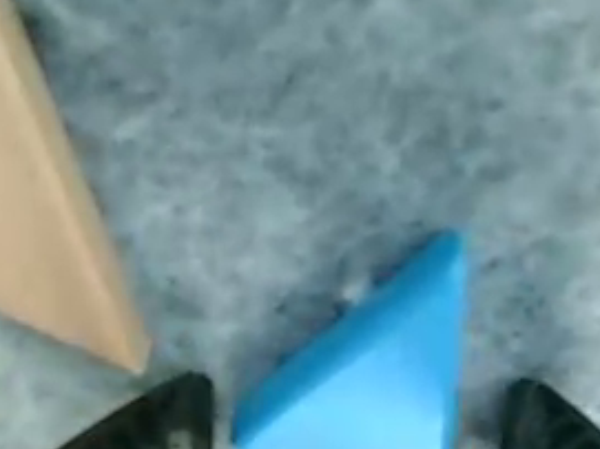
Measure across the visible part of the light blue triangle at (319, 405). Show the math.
Real size: about 2.5 cm
Endpoints: (244, 397), (459, 420)
Size in the image = sqrt((459 - 244)^2 + (420 - 397)^2) = 216 px
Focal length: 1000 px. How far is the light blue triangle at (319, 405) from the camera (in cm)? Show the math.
Distance = focal length * real size / size in the image = 1000 * 2.5 / 216 = 11.6 cm
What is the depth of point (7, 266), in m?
0.102
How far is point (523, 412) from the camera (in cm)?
11.1
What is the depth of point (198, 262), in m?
0.111
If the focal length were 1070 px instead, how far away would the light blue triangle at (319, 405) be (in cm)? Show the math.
Distance = focal length * real size / size in the image = 1070 * 2.5 / 216 = 12.4 cm
